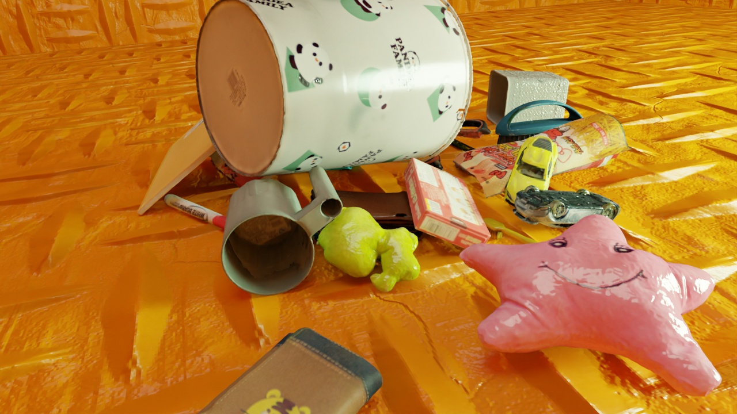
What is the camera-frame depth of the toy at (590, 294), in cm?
42.1
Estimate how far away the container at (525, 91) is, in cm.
92.9
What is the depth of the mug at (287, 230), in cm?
51.9
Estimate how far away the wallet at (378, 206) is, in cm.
60.0
